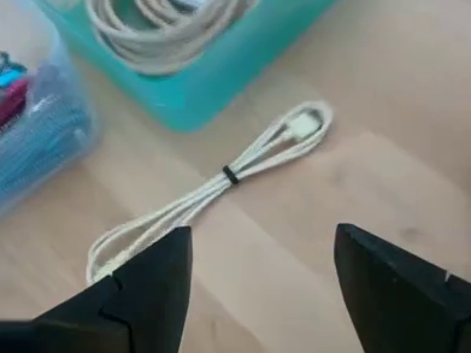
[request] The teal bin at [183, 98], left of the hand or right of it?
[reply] Going by the photo, left.
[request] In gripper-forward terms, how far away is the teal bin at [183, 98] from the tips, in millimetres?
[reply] 127 mm ahead.
